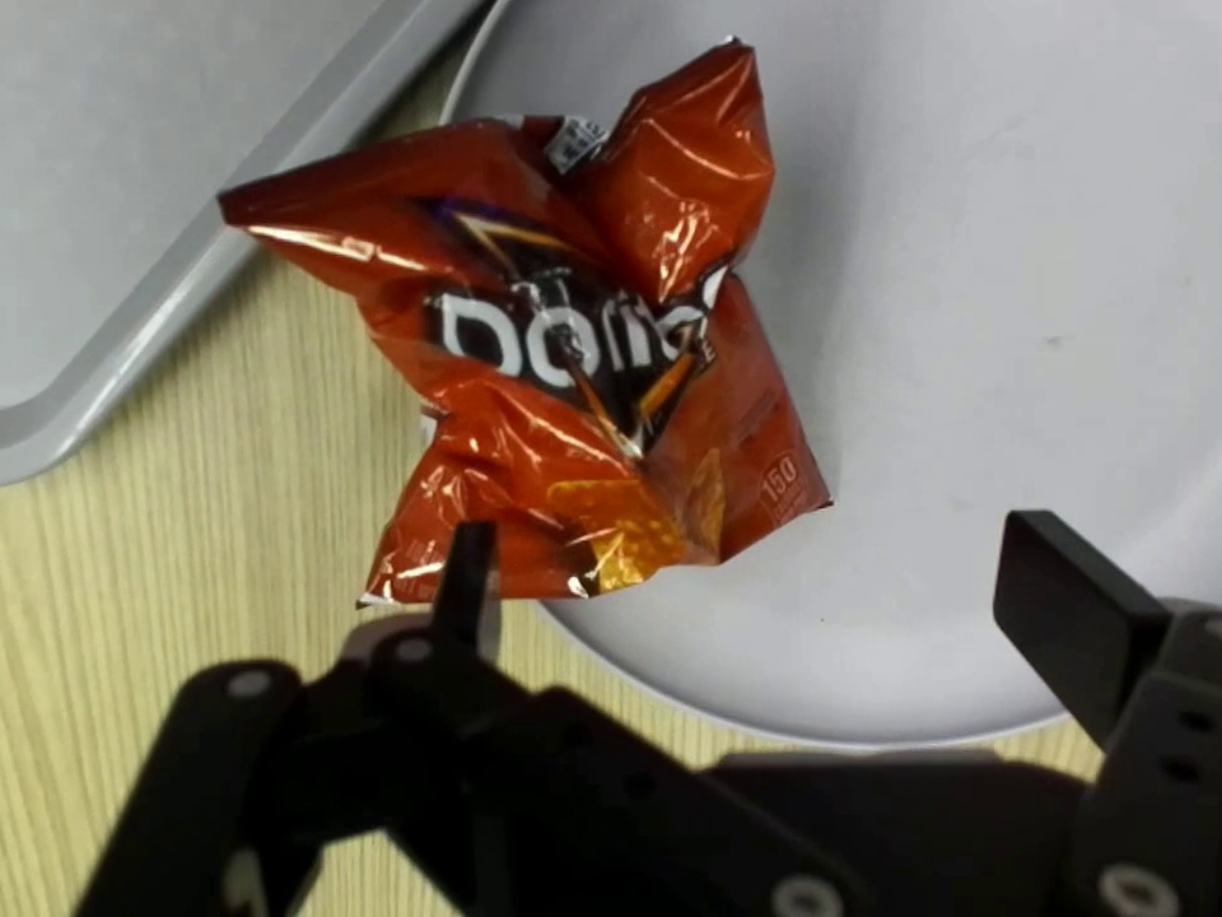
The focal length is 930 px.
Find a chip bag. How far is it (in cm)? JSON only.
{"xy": [530, 240], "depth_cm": 17.9}
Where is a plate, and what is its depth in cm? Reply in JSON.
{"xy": [1060, 271], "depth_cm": 25.0}
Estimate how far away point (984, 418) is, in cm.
26.4
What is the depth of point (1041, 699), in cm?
28.6
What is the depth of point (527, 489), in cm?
20.7
